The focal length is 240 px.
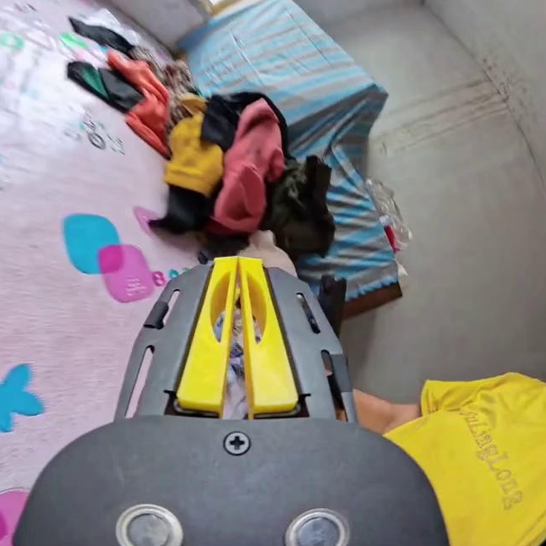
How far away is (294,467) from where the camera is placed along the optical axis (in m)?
0.044

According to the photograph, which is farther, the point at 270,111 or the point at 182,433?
the point at 270,111

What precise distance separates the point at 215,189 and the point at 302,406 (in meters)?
0.651

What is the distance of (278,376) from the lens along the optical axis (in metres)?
0.071

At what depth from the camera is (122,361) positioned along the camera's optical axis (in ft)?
0.935

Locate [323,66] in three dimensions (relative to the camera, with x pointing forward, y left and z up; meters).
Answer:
(0.941, -0.311, 1.044)

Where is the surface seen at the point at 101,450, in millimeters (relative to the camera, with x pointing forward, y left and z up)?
(37, 38, -43)

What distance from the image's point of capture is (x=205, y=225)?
2.296 feet

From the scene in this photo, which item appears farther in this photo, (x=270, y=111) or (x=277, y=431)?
(x=270, y=111)

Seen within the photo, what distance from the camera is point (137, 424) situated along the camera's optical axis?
45mm

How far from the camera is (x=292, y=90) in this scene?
3.052ft

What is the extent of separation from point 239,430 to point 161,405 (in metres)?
0.024

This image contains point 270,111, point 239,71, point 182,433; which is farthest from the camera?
point 239,71

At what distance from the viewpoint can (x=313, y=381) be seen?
0.232 ft

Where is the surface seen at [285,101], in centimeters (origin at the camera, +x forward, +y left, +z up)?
(93.5, -8.7, 78.3)

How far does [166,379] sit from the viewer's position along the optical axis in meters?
0.063

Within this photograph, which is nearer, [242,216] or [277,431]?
[277,431]

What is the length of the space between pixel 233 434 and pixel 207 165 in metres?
0.648

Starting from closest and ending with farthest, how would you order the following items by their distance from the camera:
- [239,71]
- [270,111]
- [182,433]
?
[182,433] < [270,111] < [239,71]

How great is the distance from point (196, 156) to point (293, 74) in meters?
0.810

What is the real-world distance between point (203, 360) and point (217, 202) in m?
0.608

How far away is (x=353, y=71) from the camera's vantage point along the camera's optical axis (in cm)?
96.7

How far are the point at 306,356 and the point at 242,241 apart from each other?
0.722m
